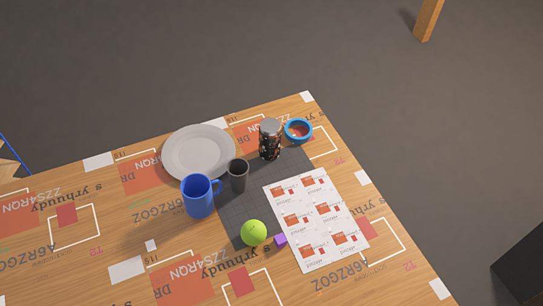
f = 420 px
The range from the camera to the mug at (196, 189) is 4.1 ft.
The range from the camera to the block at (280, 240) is 3.8 ft.
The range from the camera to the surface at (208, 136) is 4.6 ft.
